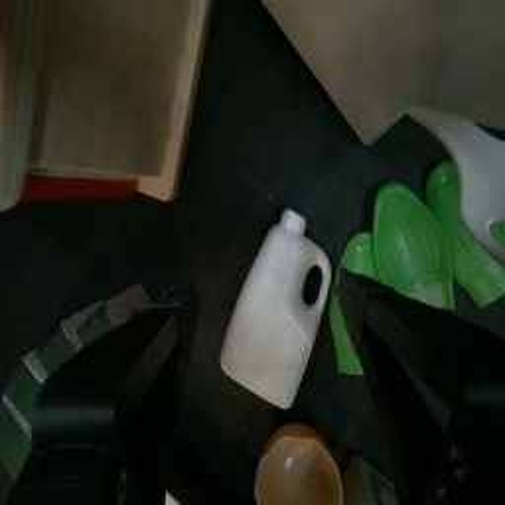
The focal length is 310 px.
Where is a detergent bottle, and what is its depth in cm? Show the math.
Pixel: (275, 314)
Endpoints: (241, 294), (319, 320)
Span in the image = √((319 − 241)² + (320 − 294)²) = 82 px
True span ≈ 4.0 cm
Depth = focal length × true span / span in the image = 310 × 4.0 / 82 = 15.1 cm
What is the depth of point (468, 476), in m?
0.071
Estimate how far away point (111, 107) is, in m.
0.111
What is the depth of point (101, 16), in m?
0.096
